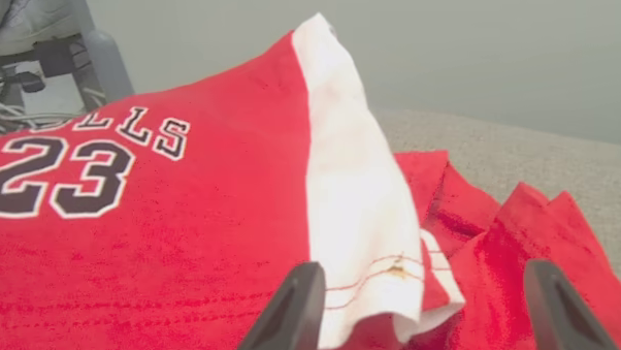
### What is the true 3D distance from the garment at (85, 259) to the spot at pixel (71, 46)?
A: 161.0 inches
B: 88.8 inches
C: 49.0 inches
C

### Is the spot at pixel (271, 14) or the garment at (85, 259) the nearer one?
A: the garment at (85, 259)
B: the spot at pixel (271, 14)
A

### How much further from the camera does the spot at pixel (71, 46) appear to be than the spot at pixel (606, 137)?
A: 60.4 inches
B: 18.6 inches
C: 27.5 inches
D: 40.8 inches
C

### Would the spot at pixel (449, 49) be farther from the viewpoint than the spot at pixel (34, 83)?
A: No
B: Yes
A

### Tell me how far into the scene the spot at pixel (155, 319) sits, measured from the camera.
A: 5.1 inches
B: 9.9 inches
A

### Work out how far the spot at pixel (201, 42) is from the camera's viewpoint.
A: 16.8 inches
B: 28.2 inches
B

